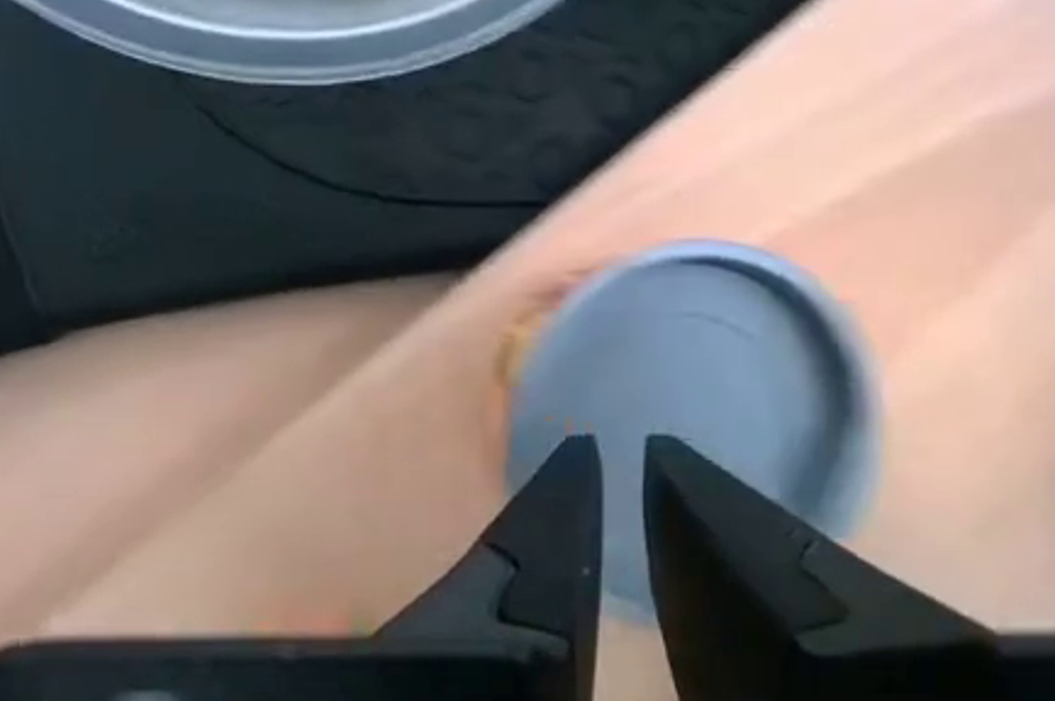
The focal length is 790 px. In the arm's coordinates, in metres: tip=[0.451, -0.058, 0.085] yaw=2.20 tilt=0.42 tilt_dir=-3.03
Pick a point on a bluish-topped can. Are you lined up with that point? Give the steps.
Bluish-topped can: at (715, 390)
Where the gripper would land: (541, 443)
Error right in the image ~ 0.025 m
Error up in the image ~ 0.011 m
Image right, in the arm's axes = (cos(yaw), sin(yaw)) = (cos(2.20), sin(2.20)) = (-0.589, 0.808)
Image up, in the arm's axes = (-sin(yaw), cos(yaw)) = (-0.808, -0.589)
Move = error right * image right + error up * image up = 0.025 * (-0.589, 0.808) + 0.011 * (-0.808, -0.589) = (-0.024, 0.014) m
Goal = tip + move = (0.451, -0.058) + (-0.024, 0.014) = (0.427, -0.044) m
Distance to move = sqrt((-0.024)**2 + 0.014**2) = 0.028 m
Lined up (within 0.02 m)? 0.028 >= 0.02, so no
